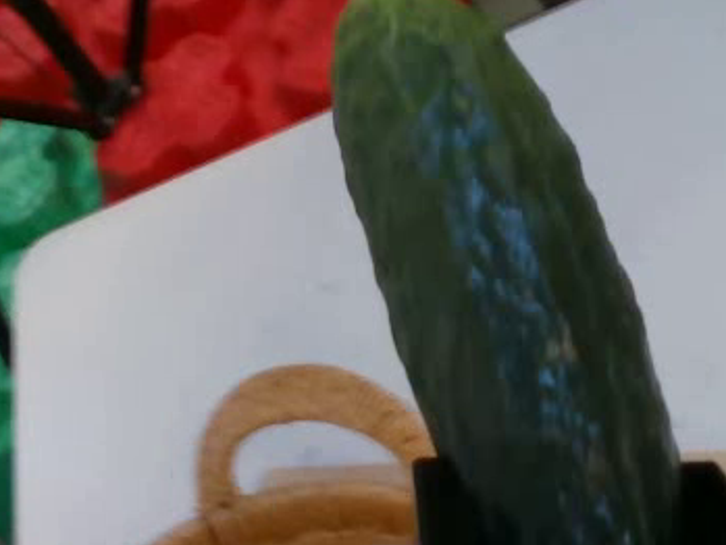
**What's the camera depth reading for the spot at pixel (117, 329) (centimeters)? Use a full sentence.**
In camera coordinates, the spot at pixel (117, 329) has a depth of 72.1 centimetres.

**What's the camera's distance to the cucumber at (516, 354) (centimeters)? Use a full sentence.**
The z-distance from the camera to the cucumber at (516, 354) is 16.0 centimetres.

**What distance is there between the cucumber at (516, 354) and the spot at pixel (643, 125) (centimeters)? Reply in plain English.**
Straight-line distance, the cucumber at (516, 354) to the spot at pixel (643, 125): 52.2 centimetres.

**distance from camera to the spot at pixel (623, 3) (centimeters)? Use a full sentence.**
The distance between the lens and the spot at pixel (623, 3) is 72.3 centimetres.

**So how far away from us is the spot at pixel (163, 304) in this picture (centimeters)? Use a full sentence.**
The spot at pixel (163, 304) lies at roughly 72.0 centimetres from the camera.

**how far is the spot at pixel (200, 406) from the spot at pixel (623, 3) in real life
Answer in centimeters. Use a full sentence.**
The segment joining the spot at pixel (623, 3) and the spot at pixel (200, 406) has a length of 32.8 centimetres.

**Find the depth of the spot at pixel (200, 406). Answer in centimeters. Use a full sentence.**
The distance between the lens and the spot at pixel (200, 406) is 66.1 centimetres.

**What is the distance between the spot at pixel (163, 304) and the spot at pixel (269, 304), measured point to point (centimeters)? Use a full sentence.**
A straight line from the spot at pixel (163, 304) to the spot at pixel (269, 304) would be 7.1 centimetres long.

